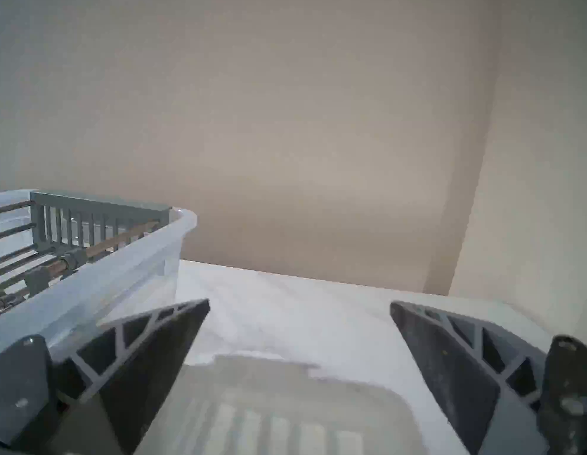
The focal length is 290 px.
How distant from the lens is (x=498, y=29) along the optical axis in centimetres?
84.2

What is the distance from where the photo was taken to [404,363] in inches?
19.14

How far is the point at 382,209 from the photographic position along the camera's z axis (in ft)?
3.342

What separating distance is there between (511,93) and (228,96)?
943 mm

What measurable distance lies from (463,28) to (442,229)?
28.31 inches

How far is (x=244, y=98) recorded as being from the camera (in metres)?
0.920

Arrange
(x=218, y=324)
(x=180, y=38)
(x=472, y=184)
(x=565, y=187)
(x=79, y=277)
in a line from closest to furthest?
1. (x=79, y=277)
2. (x=218, y=324)
3. (x=565, y=187)
4. (x=180, y=38)
5. (x=472, y=184)

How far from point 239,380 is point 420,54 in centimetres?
105.8

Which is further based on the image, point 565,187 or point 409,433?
point 565,187

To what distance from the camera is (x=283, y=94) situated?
0.918 m

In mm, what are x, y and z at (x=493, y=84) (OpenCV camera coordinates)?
(711, -510, 897)

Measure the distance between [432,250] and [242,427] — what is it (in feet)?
3.127

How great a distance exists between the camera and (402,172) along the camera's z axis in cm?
98.5

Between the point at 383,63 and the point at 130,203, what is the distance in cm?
88.9

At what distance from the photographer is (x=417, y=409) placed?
0.380 metres

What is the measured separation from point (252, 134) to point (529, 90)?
90.0 cm

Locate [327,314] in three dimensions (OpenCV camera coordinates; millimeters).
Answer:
(73, 192, 627)

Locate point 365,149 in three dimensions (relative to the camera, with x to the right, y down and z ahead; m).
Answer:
(0.245, -0.268, 0.965)

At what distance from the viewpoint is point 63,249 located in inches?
14.99

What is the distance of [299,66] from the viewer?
896 millimetres

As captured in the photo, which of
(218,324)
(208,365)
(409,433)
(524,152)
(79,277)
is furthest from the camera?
(524,152)

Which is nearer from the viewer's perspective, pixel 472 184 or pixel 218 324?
pixel 218 324

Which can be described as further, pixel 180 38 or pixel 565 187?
pixel 180 38
